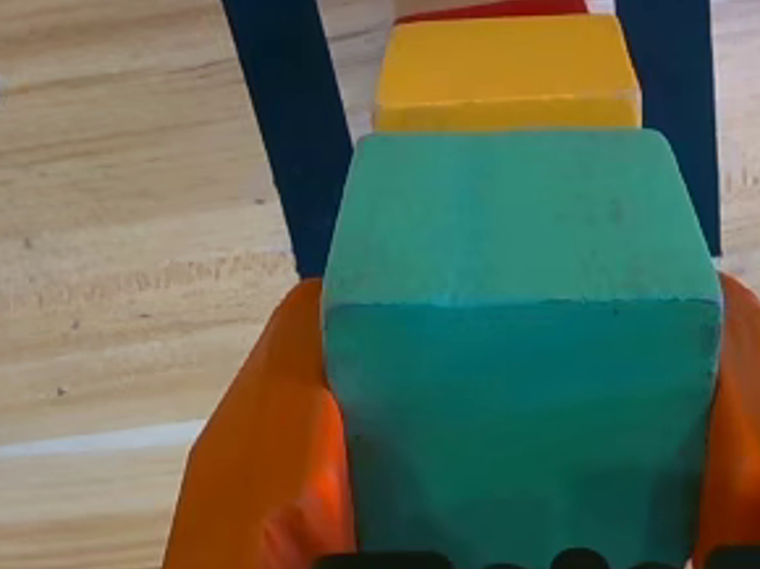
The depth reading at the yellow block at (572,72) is 0.16 m.
